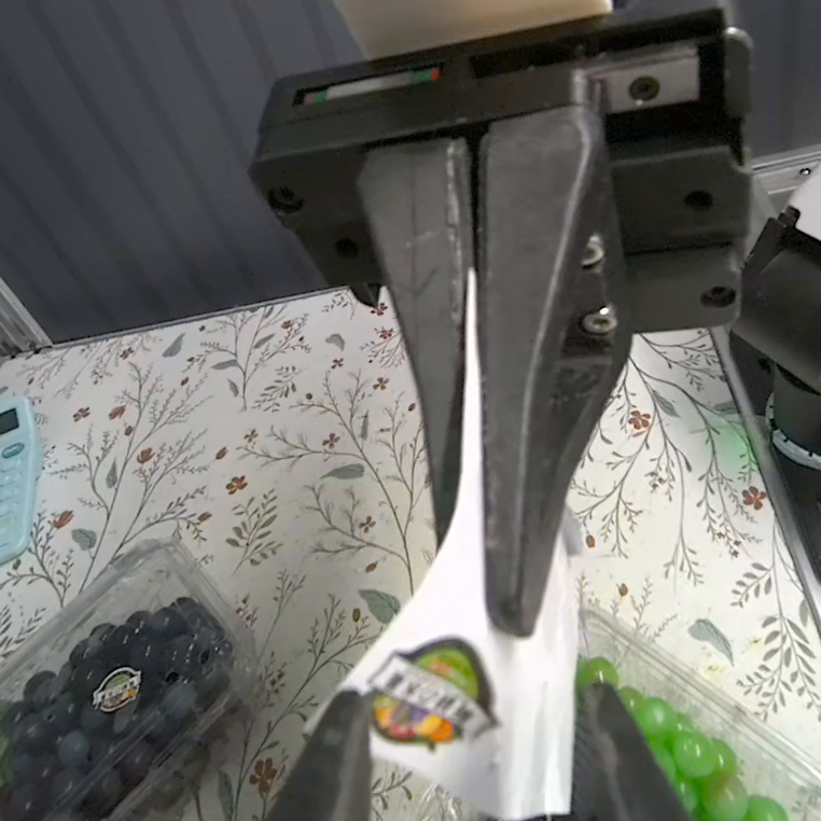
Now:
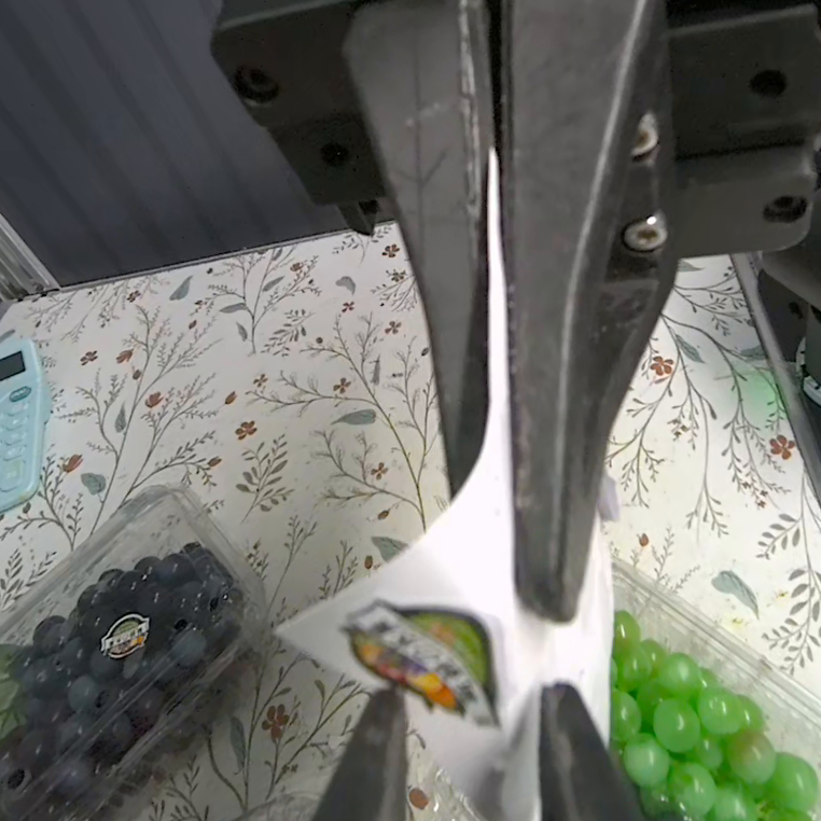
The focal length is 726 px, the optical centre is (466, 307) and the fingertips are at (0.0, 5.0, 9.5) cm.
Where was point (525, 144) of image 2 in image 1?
[495, 267]
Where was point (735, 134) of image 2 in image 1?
[674, 237]
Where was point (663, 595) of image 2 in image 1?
[641, 643]
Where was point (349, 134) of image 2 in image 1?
[358, 237]
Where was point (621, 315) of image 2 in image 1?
[579, 386]
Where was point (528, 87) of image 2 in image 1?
[498, 222]
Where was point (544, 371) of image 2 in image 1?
[508, 443]
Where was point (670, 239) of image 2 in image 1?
[621, 324]
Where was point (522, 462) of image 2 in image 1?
[490, 513]
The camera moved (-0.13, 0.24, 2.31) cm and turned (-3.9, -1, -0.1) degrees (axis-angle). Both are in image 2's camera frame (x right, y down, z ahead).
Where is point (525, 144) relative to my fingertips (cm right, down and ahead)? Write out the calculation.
Same point in image 1: (495, 267)
Lens distortion: small, but non-square pixels can throw off triangulation
Estimated depth ≈ 9.4 cm
Right of the camera = (x − centre x) × depth / focal length = (525 − 466) × 9.4 / 726 = 0.8 cm
Down from the camera = (y − centre y) × depth / focal length = (144 − 307) × 9.4 / 726 = -2.1 cm
From the fingertips = (right, down, depth) − fingertips = (0.8, -2.1, 9.4) − (0.0, 5.0, 9.5) = (0.8, -7.1, -0.1) cm
Would the fingertips close on that exact spot? no
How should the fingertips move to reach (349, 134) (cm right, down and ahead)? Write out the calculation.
Same point in image 1: (358, 237)
Lens distortion: small, but non-square pixels can throw off triangulation
Estimated depth ≈ 13.7 cm
Right of the camera ≈ -2.2 cm
Down from the camera ≈ -3.1 cm
From the fingertips = (right, down, depth) − fingertips = (-2.2, -3.1, 13.7) − (0.0, 5.0, 9.5) = (-2.2, -8.1, 4.2) cm
Would the fingertips close on that exact spot? no
